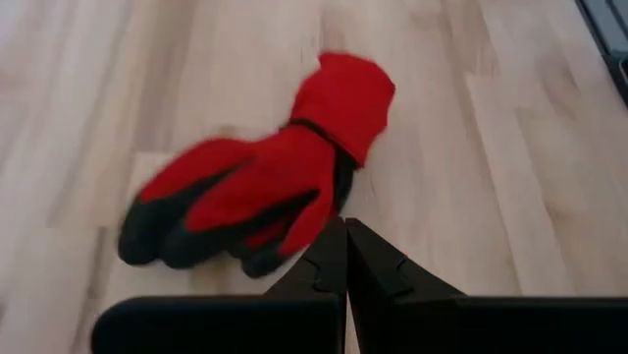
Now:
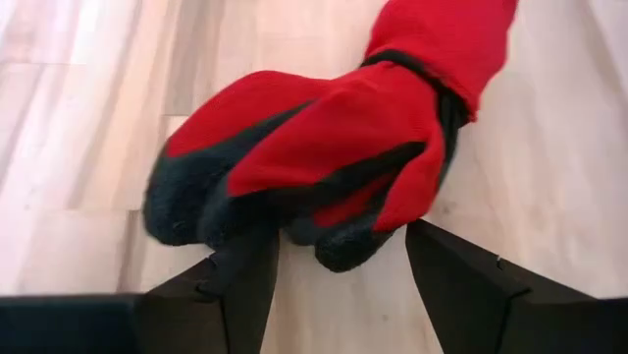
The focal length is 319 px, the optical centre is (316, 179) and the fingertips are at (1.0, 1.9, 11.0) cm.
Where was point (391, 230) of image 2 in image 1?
[291, 253]
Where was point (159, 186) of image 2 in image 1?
[133, 223]
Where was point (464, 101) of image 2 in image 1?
[353, 157]
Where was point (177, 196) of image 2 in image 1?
[146, 230]
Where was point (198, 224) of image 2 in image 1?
[161, 251]
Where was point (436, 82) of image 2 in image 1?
[334, 142]
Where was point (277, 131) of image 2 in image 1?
[218, 184]
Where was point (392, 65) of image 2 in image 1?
[305, 128]
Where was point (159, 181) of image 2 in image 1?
[133, 219]
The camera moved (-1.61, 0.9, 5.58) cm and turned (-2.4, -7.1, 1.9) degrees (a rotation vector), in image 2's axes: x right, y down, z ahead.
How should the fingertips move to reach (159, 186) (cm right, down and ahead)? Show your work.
In image 1: (133, 223)
Lens distortion: small, but there's too little parallax to triangulate reliably
Depth ≈ 9.9 cm
Right of the camera = (x − centre x) × depth ÷ focal length = (159 − 316) × 9.9 ÷ 319 = -4.9 cm
Down from the camera = (y − centre y) × depth ÷ focal length = (186 − 179) × 9.9 ÷ 319 = 0.2 cm
From the fingertips = (right, down, depth) − fingertips = (-4.9, 0.2, 9.9) − (1.0, 1.9, 11.0) = (-5.9, -1.7, -1.1) cm
Between the fingers? no
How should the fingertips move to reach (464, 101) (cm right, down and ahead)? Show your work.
In image 1: (353, 157)
Lens distortion: small
Corrected for the turn = (353, 157) rotated by (2.4, 7.1, -1.9) degrees = (393, 141)
Disparity in x = 393 − 464 = -71 px
Pixels from centre = 393 − 316 = 77 px
Depth = (focal length × move right − pixels from centre × move ahead) ÷ disparity = (319 × (-1.61) − 77 × 5.58) ÷ (-71) = (-513.59 − 429.66) ÷ (-71) = -943.25 ÷ (-71) = 13.3 cm
Right of the camera = (x − centre x) × depth ÷ focal length = (464 − 316) × 13.3 ÷ 319 = 6.2 cm
Down from the camera = (y − centre y) × depth ÷ focal length = (101 − 179) × 13.3 ÷ 319 = -3.3 cm
From the fingertips = (right, down, depth) − fingertips = (6.2, -3.3, 13.3) − (1.0, 1.9, 11.0) = (5.2, -5.2, 2.3) cm
Between the fingers? no
